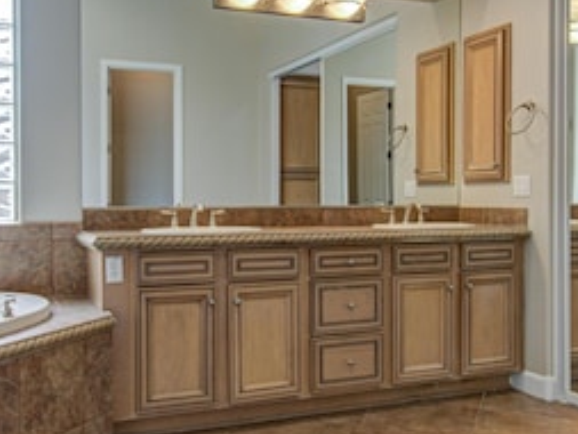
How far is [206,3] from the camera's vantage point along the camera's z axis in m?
3.47

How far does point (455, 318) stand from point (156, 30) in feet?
6.86

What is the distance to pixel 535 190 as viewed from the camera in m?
3.49

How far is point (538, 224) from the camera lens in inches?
138

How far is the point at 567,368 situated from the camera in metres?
3.46

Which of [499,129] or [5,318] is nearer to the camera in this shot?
[5,318]

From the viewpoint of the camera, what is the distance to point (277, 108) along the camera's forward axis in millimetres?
3628

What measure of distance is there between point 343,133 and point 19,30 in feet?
5.80

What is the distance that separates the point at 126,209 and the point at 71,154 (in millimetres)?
371

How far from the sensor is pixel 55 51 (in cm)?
311

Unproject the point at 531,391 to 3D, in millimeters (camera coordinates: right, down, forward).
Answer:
(1241, 899, 3573)

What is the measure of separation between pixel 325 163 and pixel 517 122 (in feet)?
3.34

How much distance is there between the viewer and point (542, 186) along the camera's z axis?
11.3 feet

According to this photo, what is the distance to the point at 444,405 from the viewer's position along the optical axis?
3.40m

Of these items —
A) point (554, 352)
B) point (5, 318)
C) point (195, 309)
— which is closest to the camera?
point (5, 318)

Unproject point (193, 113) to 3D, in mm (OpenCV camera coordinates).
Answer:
(-501, -538, 3439)

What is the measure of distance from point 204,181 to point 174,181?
16 centimetres

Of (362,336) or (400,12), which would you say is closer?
(362,336)

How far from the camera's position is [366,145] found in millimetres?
3865

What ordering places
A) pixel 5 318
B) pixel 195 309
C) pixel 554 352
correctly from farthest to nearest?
pixel 554 352, pixel 195 309, pixel 5 318

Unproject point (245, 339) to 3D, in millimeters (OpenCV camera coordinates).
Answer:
(-199, 538, 2990)

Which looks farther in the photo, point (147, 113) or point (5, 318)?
point (147, 113)

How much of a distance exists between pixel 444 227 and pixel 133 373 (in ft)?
5.75
